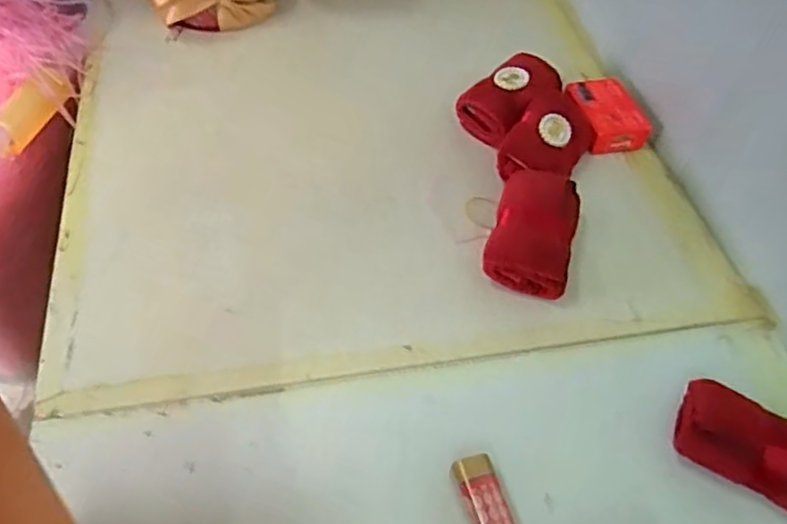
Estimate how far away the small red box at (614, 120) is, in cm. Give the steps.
Edge pixels: (597, 78), (627, 152)
Actual size ~ 10.0 cm
Apparent size = sqrt((627 - 597)**2 + (152 - 78)**2) = 80 px
Focal length ~ 630 px
Distance = focal length * actual size / apparent size = 630 * 10.0 / 80 = 78.8 cm
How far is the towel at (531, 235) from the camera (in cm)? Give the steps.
Edge pixels: (544, 171), (520, 293)
Actual size ~ 13.1 cm
Apparent size = sqrt((544 - 520)**2 + (293 - 171)**2) = 124 px
Distance = focal length * actual size / apparent size = 630 * 13.1 / 124 = 66.6 cm
